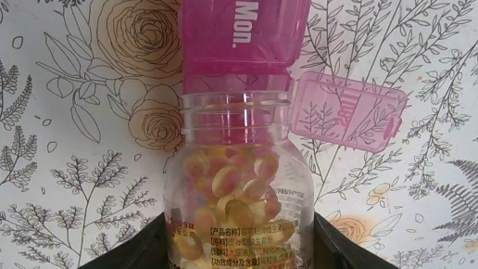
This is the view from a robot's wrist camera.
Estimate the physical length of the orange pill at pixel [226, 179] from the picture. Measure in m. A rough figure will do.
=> 0.01 m
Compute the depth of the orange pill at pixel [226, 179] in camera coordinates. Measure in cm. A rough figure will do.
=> 11 cm
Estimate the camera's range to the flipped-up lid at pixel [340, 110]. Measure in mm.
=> 169 mm
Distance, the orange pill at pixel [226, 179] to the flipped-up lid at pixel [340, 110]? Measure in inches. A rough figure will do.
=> 3 in
